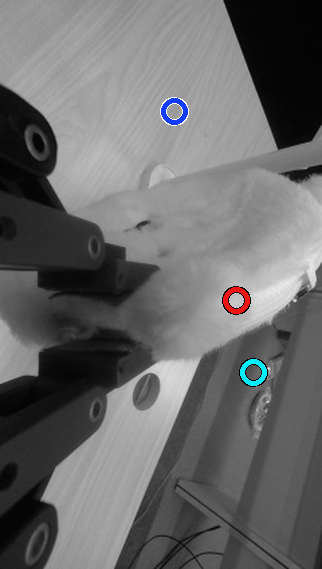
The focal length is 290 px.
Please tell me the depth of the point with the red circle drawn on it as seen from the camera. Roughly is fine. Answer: 9 cm
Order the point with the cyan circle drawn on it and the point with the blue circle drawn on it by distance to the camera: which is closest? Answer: The point with the blue circle drawn on it
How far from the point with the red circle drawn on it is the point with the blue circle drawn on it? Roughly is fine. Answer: 38 cm
